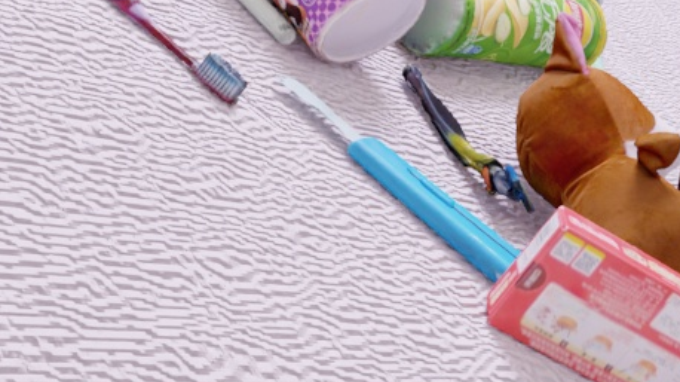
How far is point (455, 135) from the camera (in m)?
0.90
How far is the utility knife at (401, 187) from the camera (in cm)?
81.4
